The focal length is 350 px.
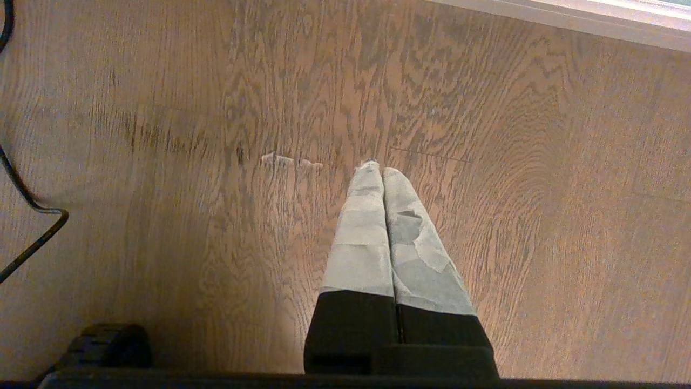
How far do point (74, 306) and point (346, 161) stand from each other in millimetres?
485

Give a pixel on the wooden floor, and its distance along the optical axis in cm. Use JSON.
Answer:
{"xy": [540, 215], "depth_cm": 54.2}

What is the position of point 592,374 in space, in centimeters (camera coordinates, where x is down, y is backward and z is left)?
(29.9, -57.3, -41.1)

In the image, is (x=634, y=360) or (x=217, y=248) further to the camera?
(x=634, y=360)

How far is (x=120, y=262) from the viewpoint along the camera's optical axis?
1.758 feet

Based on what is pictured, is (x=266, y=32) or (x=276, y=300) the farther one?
(x=276, y=300)

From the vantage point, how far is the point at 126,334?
0.50 meters

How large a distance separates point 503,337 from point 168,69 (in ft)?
2.19

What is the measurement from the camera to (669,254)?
0.56 metres

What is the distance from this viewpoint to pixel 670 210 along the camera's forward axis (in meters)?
0.55

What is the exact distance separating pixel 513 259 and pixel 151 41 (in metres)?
0.64

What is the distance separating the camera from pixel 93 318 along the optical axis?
1.793ft

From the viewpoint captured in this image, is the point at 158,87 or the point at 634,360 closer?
the point at 158,87

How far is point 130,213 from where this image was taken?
1.728 ft

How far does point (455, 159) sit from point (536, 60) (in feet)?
0.61

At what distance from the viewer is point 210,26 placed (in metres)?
0.49

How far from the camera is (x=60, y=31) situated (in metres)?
0.49

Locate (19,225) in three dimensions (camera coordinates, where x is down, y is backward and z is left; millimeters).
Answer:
(46, -525, 498)
